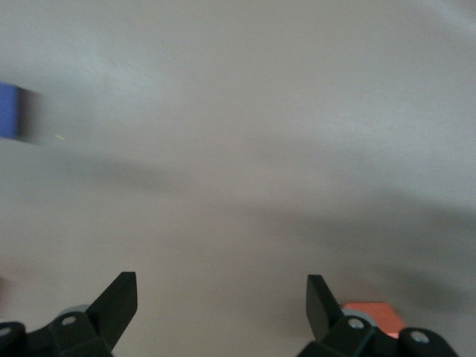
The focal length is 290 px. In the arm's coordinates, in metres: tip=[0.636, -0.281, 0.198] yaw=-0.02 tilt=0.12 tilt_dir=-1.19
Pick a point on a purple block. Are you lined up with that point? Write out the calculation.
Purple block: pixel (5, 108)
Spot straight below the gripper: (224, 200)
Error right in the image ≈ -0.238 m
Error up in the image ≈ 0.117 m
Image right, in the arm's axes = (cos(yaw), sin(yaw)) = (cos(-0.02), sin(-0.02)) = (1.000, -0.020)
Image up, in the arm's axes = (-sin(yaw), cos(yaw)) = (0.020, 1.000)
Move = error right * image right + error up * image up = -0.238 * (1.000, -0.020) + 0.117 * (0.020, 1.000) = (-0.236, 0.122) m
Target = tip + move = (0.636, -0.281) + (-0.236, 0.122) = (0.400, -0.159) m
Length of the move = sqrt((-0.236)^2 + 0.122^2) = 0.266 m
Lined up (within 0.02 m)? 0.266 >= 0.02, so no
